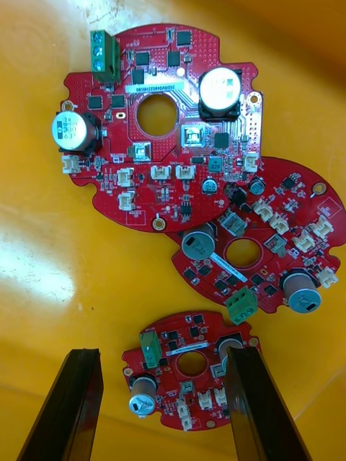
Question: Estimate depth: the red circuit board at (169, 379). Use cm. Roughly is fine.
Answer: The camera is 19 centimetres from the red circuit board at (169, 379).

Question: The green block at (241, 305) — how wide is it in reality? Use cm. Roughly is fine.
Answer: That'd be about 2 centimetres.

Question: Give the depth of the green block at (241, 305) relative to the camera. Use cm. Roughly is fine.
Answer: 16 centimetres.

